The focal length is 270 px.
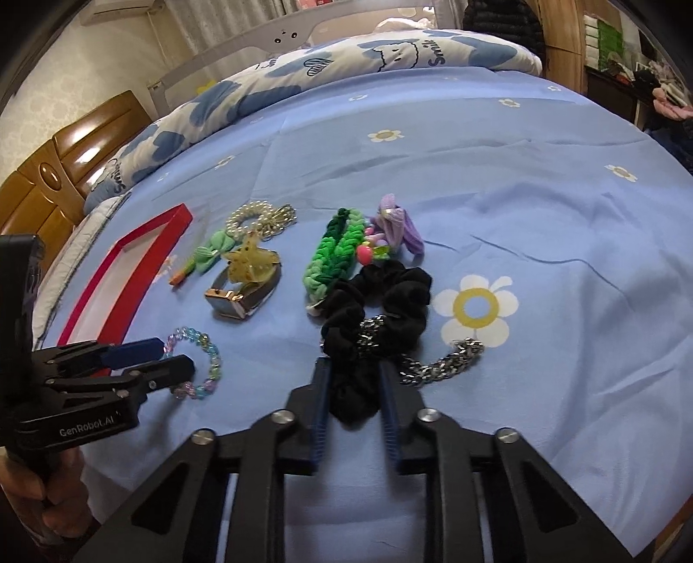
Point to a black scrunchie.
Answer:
[381,303]

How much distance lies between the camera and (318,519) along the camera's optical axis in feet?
0.281

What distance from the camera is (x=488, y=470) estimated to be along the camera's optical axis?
0.198 feet

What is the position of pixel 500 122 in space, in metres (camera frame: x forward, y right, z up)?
(0.293, 0.224, 0.264)

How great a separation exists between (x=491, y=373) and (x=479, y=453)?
54 mm

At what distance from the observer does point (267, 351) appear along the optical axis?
15.4 centimetres

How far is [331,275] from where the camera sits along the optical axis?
159 mm

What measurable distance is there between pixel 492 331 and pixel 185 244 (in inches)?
12.96

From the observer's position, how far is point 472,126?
0.295 m

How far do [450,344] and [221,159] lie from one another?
0.565 m

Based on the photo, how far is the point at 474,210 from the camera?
0.185 m

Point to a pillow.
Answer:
(347, 56)

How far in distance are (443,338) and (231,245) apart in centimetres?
21.0

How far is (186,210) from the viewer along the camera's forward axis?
1.023ft

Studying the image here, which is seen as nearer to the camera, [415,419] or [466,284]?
[415,419]

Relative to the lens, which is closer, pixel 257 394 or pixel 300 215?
pixel 257 394

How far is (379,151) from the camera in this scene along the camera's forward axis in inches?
11.32

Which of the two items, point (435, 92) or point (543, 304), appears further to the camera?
point (435, 92)

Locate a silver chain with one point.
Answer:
(446,364)

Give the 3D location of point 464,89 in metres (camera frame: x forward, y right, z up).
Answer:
(0.440, 0.262, 0.485)
